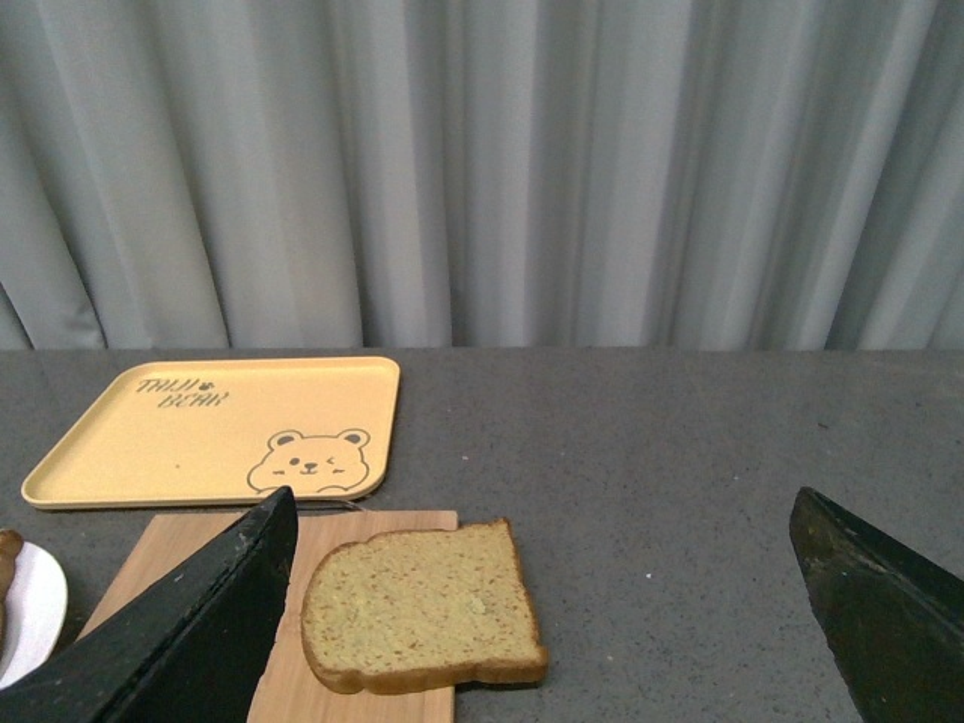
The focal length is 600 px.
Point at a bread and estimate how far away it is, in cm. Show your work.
Position in the image: (413, 610)
Edges: (302, 625), (529, 599)
Size in pixels = √((529 - 302)² + (625 - 599)²) = 228 px
Actual size ≈ 14.4 cm
Depth = focal length × actual size / size in pixels = 600 × 14.4 / 228 = 37.9 cm
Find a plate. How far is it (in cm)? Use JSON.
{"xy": [38, 591], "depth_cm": 38.8}
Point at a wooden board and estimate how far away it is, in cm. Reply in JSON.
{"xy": [289, 693], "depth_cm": 35.2}
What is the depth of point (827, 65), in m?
0.601
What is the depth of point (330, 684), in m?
0.346
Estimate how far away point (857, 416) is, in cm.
60.8
